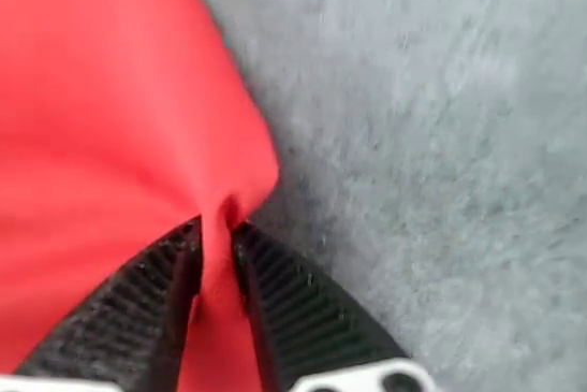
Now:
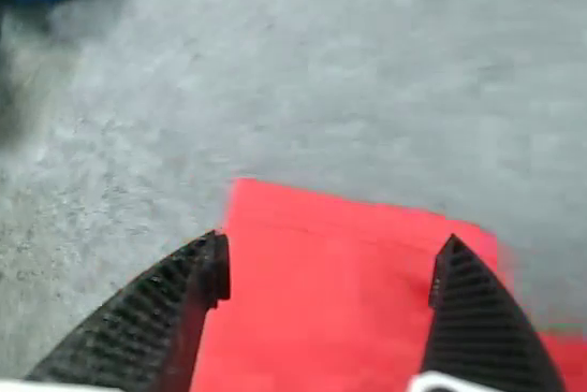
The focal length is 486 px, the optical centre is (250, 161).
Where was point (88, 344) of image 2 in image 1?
on the gripper
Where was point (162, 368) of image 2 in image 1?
on the gripper
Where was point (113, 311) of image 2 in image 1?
on the gripper
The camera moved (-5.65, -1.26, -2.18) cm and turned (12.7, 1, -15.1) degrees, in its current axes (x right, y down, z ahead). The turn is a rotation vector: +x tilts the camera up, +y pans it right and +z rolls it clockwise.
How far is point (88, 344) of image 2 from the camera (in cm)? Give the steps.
Match in image 1: it moves with the camera, so can't triangulate
Depth by eye ≈ 8.9 cm
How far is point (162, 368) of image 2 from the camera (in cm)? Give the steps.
Match in image 1: it moves with the camera, so can't triangulate
Depth by eye ≈ 8.5 cm
